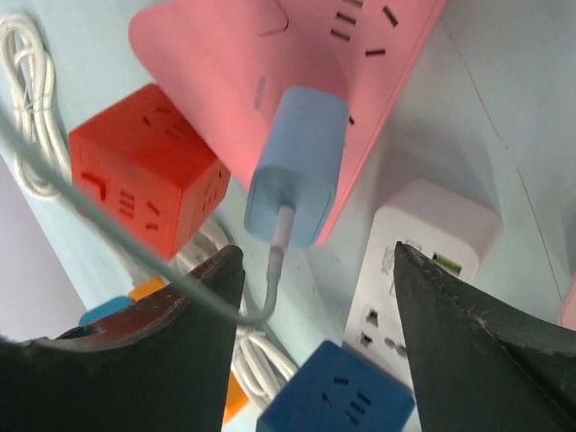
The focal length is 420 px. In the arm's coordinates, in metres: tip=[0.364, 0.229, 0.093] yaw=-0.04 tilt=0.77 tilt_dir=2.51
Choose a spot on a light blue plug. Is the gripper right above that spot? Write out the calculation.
Light blue plug: pixel (294, 180)
Going straight down, the gripper lands at: (385, 206)
Gap right in the image ~ -0.002 m
Gap up in the image ~ 0.031 m
Image right, in the arm's axes = (cos(yaw), sin(yaw)) = (cos(-0.04), sin(-0.04)) = (0.999, -0.040)
Image up, in the arm's axes = (-sin(yaw), cos(yaw)) = (0.040, 0.999)
Move = gap right * image right + gap up * image up = -0.002 * (0.999, -0.040) + 0.031 * (0.040, 0.999) = (-0.001, 0.031) m
New position = tip + move = (0.364, 0.229) + (-0.001, 0.031) = (0.363, 0.260) m
Length of the move = sqrt((-0.001)**2 + 0.031**2) = 0.031 m
Lined up (within 0.02 m)? 0.031 >= 0.02, so no
